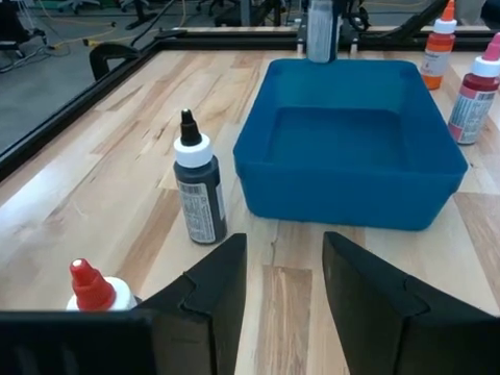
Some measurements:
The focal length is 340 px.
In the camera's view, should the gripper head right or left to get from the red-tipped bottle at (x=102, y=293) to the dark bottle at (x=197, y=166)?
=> Right.
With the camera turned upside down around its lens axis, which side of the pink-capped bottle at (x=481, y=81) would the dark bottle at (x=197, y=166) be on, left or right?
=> Right.
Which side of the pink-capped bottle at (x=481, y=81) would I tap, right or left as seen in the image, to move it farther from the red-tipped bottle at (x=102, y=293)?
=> Left.
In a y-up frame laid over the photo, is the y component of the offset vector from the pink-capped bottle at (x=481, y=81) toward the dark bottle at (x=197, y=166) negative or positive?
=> Negative.
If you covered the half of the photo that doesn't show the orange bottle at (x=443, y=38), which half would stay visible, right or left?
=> Right.
